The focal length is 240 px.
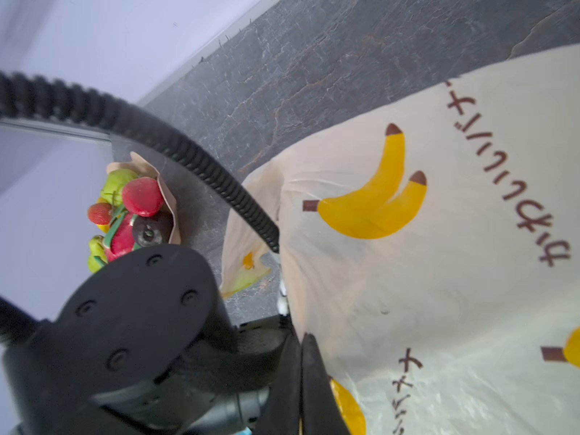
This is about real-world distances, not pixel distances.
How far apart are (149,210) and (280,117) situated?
23.1 centimetres

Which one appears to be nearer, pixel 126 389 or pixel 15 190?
pixel 126 389

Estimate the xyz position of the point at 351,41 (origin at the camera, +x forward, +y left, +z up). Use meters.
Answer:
(0.277, -0.073, 0.194)

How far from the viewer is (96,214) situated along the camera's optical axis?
436 millimetres

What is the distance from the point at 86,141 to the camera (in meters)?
0.621

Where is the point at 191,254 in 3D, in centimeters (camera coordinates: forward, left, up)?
(11.5, 4.5, -1.6)

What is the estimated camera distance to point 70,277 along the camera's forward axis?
56.9cm

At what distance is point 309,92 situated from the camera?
0.312 metres

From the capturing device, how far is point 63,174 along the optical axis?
0.581 meters

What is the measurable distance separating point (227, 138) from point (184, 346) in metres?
0.353

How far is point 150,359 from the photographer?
8.6 cm

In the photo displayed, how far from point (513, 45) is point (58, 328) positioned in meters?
0.352

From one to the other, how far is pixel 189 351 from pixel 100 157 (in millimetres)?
742

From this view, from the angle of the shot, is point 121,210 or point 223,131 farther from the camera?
point 121,210

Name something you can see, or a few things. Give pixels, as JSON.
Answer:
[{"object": "plastic bag", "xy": [475, 271]}]

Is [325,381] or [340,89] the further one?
[340,89]

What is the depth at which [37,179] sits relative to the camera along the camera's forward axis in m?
0.545

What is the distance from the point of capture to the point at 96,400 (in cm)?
8.1
